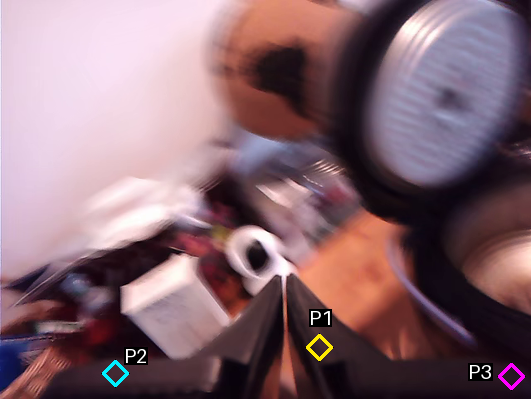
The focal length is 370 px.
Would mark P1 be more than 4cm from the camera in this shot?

yes

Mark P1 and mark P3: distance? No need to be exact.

4cm

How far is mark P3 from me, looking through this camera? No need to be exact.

5cm

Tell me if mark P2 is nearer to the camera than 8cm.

yes

